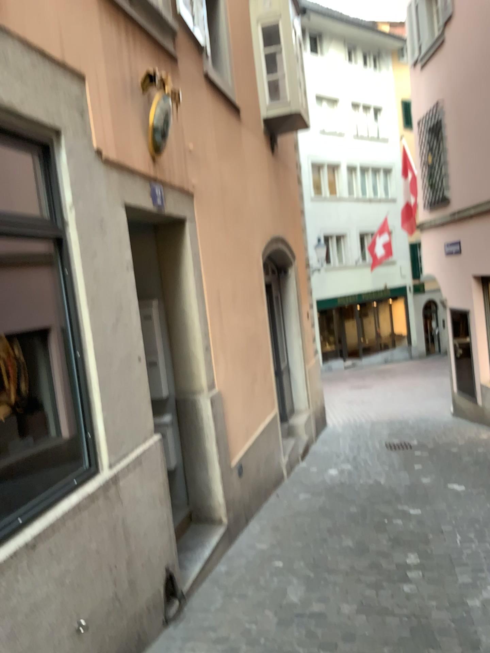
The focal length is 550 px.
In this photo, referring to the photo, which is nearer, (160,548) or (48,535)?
(48,535)

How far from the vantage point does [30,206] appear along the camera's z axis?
278 cm

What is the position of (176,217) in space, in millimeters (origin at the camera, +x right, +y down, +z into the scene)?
(-511, -788, 4012)

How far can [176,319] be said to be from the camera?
4.35 metres

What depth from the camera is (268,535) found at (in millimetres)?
4434

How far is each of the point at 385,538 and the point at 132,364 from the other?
2.43 metres

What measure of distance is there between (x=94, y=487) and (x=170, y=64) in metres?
3.10

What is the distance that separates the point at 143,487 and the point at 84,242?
4.53 ft

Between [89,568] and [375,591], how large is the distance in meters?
1.83

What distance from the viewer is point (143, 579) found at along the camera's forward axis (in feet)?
9.65

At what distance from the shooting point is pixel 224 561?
4.01m

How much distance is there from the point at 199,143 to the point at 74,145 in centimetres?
199

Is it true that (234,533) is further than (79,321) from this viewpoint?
Yes

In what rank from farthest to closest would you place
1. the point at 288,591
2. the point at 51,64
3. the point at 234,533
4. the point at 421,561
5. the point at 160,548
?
the point at 234,533 > the point at 421,561 > the point at 288,591 > the point at 160,548 > the point at 51,64

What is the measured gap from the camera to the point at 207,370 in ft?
14.3

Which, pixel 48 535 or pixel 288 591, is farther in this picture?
pixel 288 591

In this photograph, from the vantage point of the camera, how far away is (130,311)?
10.4 ft

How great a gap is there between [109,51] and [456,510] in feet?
14.2

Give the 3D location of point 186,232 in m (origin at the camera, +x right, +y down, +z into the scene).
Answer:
(-0.46, -0.71, 4.23)

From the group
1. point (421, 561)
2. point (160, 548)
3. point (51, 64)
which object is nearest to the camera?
point (51, 64)

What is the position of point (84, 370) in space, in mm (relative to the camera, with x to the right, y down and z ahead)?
(-793, 222, 2691)

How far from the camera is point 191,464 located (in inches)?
174

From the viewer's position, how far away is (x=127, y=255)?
10.5ft
